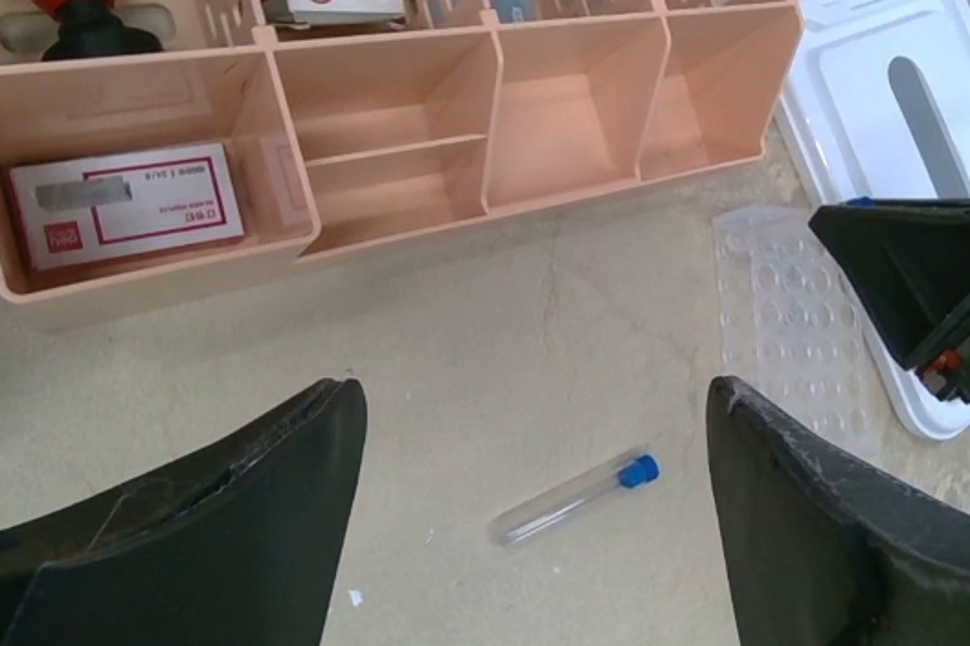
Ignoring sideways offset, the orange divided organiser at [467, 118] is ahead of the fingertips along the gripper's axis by 6.8 inches.
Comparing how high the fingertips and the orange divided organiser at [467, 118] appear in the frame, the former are lower.
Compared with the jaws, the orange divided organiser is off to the left.
